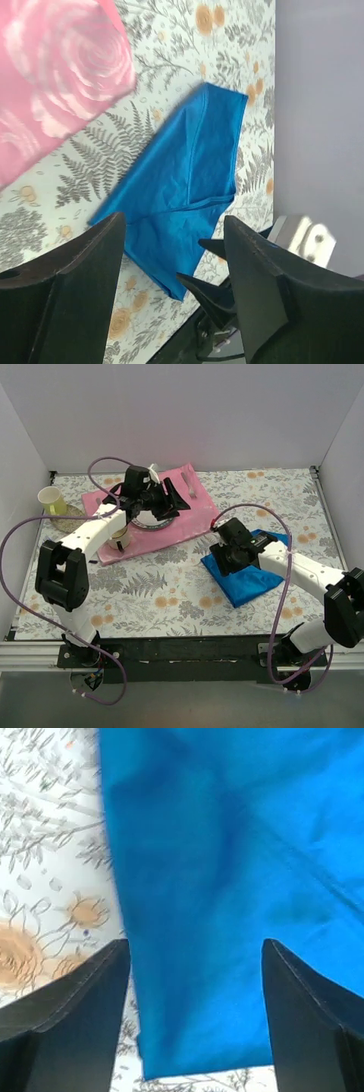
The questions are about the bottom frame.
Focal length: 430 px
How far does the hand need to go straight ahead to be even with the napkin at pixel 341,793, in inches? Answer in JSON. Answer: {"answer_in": 3.0}
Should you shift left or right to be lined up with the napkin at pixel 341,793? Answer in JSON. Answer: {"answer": "right"}
